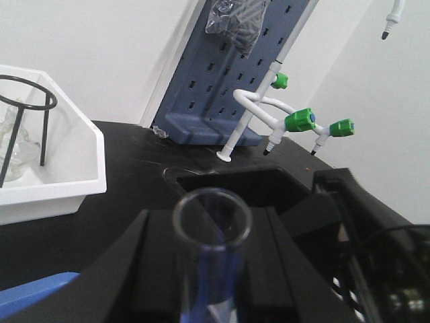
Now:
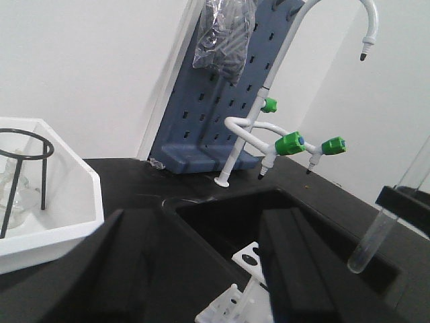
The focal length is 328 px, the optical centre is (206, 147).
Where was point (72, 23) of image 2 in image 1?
out of view
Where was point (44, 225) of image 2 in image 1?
[42, 181]
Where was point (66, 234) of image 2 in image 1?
[67, 190]
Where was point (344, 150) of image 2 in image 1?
[352, 133]
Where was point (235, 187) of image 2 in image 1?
[237, 163]
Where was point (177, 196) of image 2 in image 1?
[178, 165]
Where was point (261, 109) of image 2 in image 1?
[271, 84]
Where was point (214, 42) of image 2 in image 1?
[230, 6]
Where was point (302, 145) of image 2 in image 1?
[313, 122]
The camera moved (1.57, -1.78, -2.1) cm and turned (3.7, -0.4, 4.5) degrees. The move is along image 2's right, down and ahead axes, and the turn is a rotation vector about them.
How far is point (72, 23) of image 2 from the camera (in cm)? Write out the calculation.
Same point in image 1: out of view, so can't triangulate
Depth ≈ 57.3 cm
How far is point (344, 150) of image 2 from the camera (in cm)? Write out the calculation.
Same point in image 1: (352, 133)
Lens distortion: small
Without the rotation = (352, 133) rotated by (-3.7, 0.4, -4.5) degrees = (354, 143)
Parallax in x = 354 − 344 = 10 px
Pixels from centre = 354 − 206 = 148 px
Depth = (focal length × move right − pixels from centre × move ahead) / parallax = (328 × 1.57 − 148 × (-2.1)) / 10 = (514.96 − (-310.8)) / 10 = 825.76 / 10 = 82.6 cm
